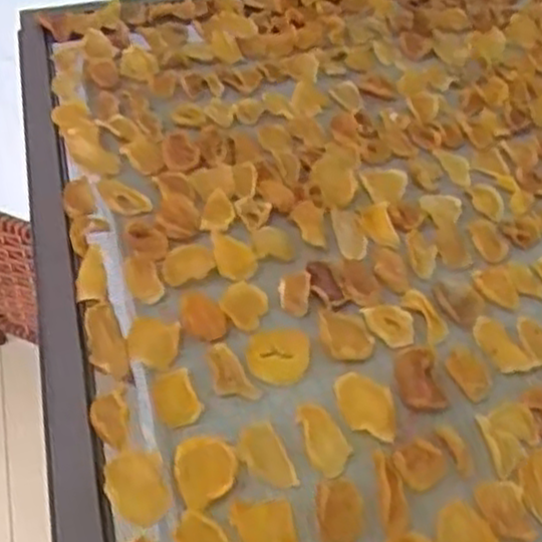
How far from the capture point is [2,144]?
1095mm

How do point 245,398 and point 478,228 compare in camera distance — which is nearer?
point 245,398

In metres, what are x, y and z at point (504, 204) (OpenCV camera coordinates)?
(0.140, -0.040, 0.469)

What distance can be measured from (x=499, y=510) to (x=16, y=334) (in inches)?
44.09

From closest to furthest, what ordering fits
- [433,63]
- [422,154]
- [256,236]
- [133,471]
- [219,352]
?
[133,471] → [219,352] → [256,236] → [422,154] → [433,63]

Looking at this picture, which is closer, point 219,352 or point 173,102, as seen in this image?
point 219,352

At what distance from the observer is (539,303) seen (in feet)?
1.350

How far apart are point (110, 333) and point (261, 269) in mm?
84

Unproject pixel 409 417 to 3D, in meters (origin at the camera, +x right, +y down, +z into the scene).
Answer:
(0.062, 0.066, 0.359)

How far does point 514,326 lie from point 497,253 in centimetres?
5.6

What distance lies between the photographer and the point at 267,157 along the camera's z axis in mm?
492

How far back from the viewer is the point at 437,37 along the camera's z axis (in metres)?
0.603

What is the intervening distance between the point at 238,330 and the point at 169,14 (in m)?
0.325

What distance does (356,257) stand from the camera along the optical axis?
1.421ft

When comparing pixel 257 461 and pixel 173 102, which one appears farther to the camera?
pixel 173 102

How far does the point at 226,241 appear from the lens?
0.434m

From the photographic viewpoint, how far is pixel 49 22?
615 millimetres

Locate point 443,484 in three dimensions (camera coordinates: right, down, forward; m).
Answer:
(0.072, 0.090, 0.334)

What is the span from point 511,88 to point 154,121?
0.253 meters

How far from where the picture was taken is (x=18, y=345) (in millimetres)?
1325

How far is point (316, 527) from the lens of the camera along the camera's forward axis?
1.049ft

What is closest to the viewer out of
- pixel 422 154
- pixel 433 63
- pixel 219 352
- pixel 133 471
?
pixel 133 471

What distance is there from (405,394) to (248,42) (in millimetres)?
338
